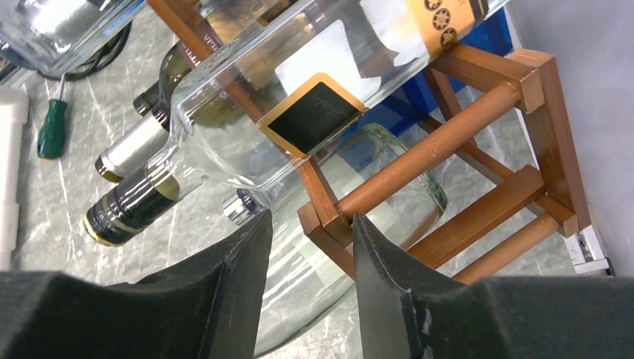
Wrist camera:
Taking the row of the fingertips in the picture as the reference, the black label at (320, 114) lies above it.
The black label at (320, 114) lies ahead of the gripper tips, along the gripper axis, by 44 millimetres.
